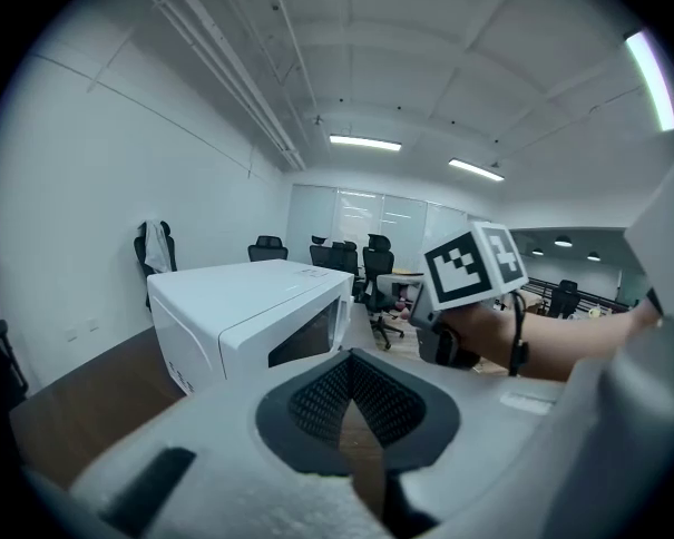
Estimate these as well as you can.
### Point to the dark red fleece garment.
Dark red fleece garment not found.

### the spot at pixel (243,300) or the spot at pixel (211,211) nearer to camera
The spot at pixel (243,300).

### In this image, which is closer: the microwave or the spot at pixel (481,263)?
The spot at pixel (481,263).

